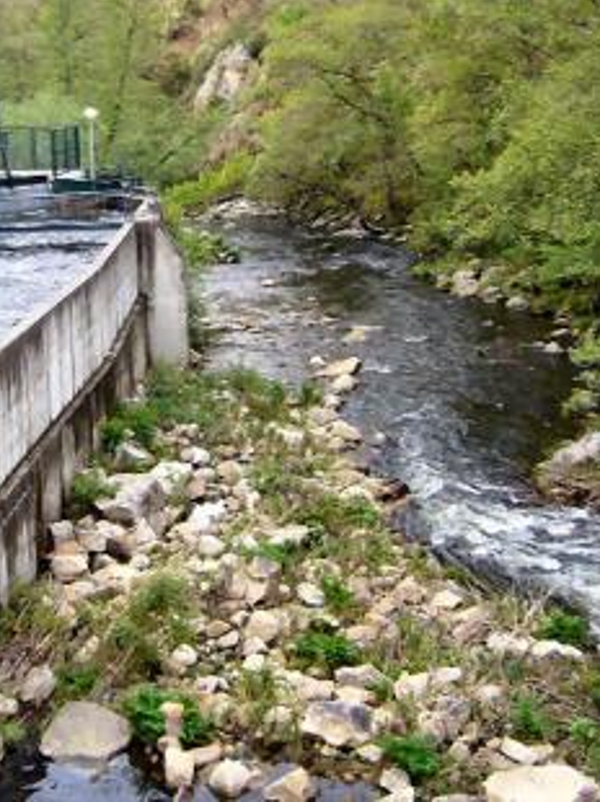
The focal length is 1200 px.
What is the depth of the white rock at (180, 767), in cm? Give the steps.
Endpoints: (179, 746), (179, 788)
Physical size ≈ 32.0 cm
Apparent size = 788 − 746 = 42 px
Distance = focal length × physical size / apparent size = 1200 × 32.0 / 42 = 914.3 cm
